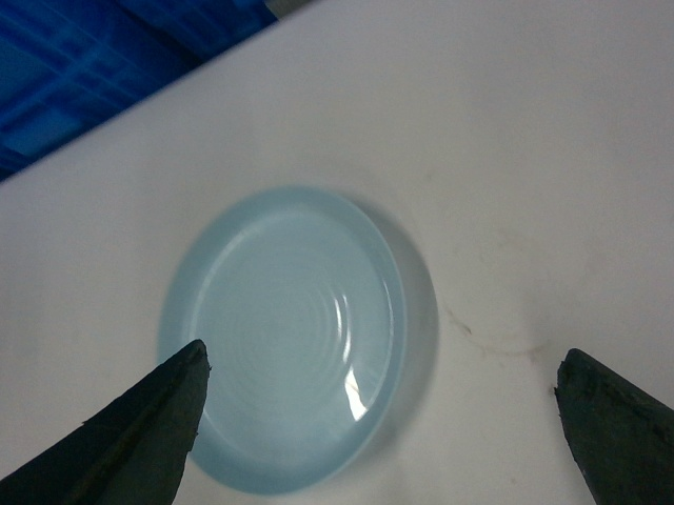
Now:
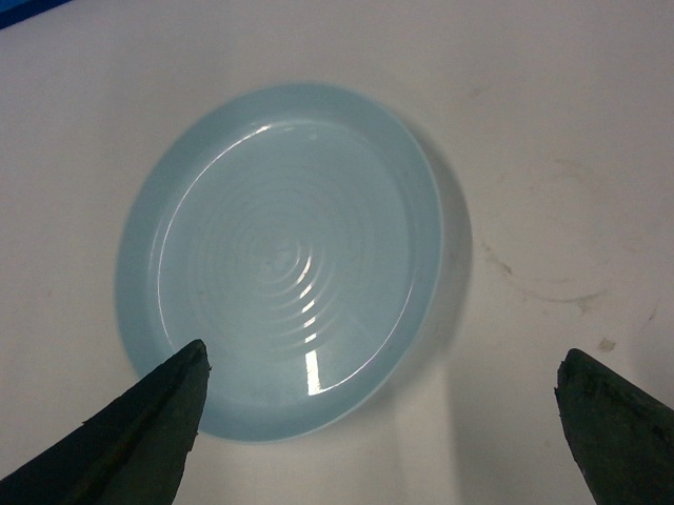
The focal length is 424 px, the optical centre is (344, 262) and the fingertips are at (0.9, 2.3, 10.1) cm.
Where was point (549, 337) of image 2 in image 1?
[507, 387]
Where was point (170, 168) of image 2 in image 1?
[194, 262]
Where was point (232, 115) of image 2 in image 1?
[240, 213]
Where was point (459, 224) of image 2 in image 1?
[425, 293]
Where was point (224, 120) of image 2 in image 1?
[234, 218]
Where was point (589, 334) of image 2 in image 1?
[539, 382]
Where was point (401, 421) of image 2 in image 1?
[395, 467]
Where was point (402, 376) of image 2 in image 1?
[390, 428]
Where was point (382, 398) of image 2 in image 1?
[376, 448]
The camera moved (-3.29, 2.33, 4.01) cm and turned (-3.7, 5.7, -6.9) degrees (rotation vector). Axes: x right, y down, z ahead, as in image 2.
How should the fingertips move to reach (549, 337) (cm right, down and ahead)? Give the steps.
Match in image 1: (507, 387)
Lens distortion: small
With the camera's turn undone = (507, 387) rotated by (3.7, -5.7, 6.9) degrees = (444, 370)
Parallax in x = 444 - 549 = -105 px
Pixels from centre = 444 - 344 = 100 px
Depth = (focal length × move right - pixels from centre × move ahead) / parallax = (424 × (-3.29) - 100 × 4.01) / (-105) = (-1394.96 - 401) / (-105) = -1795.96 / (-105) = 17.1 cm
Right of the camera = (x - centre x) × depth / focal length = (549 - 344) × 17.1 / 424 = 8.3 cm
Down from the camera = (y - centre y) × depth / focal length = (337 - 262) × 17.1 / 424 = 3.0 cm
From the fingertips = (right, down, depth) - fingertips = (8.3, 3.0, 17.1) - (0.9, 2.3, 10.1) = (7.4, 0.7, 7.0) cm
If I closed now, would that point be between the fingertips? no
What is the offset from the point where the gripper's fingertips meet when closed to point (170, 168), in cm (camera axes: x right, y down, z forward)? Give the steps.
Match in image 1: (194, 262)
Lens distortion: small
With the camera's turn undone = (194, 262) rotated by (3.7, -5.7, 6.9) degrees = (147, 213)
Parallax in y = 213 - 168 = 45 px
Pixels from centre = 213 - 262 = -49 px
Depth = (focal length × move down - pixels from centre × move ahead) / parallax = (424 × 2.33 - (-49) × 4.01) / 45 = (987.92 - (-196.49)) / 45 = 1184.41 / 45 = 26.3 cm
Right of the camera = (x - centre x) × depth / focal length = (170 - 344) × 26.3 / 424 = -10.8 cm
Down from the camera = (y - centre y) × depth / focal length = (168 - 262) × 26.3 / 424 = -5.8 cm
From the fingertips = (right, down, depth) - fingertips = (-10.8, -5.8, 26.3) - (0.9, 2.3, 10.1) = (-11.7, -8.1, 16.2) cm
If I closed now, would that point be between the fingertips? no
